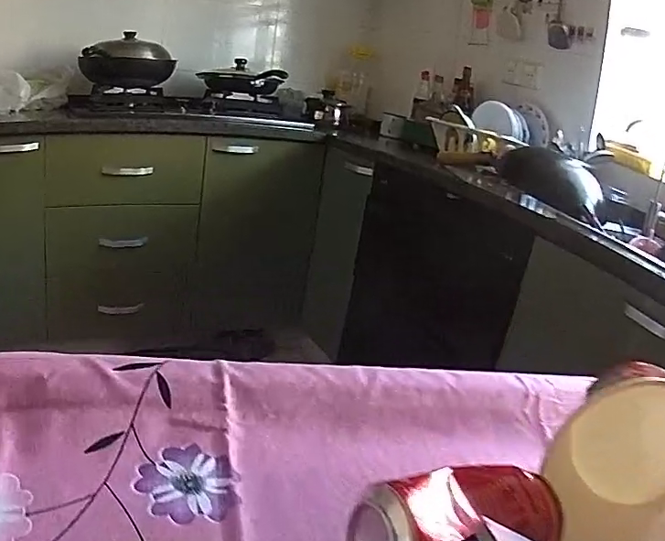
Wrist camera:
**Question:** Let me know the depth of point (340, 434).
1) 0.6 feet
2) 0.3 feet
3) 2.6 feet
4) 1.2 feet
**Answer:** 4)

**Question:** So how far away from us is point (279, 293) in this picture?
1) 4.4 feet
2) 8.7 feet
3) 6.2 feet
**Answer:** 3)

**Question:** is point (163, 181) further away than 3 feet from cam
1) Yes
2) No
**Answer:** 1)

